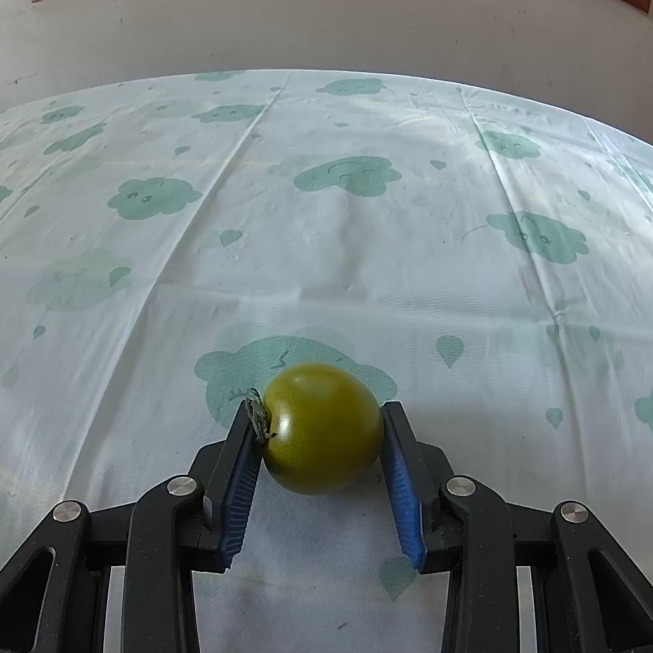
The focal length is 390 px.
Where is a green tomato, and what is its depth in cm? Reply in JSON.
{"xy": [324, 418], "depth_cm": 9.6}
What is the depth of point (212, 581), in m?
0.09
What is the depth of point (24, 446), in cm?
11.5
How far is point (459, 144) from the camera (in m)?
0.26
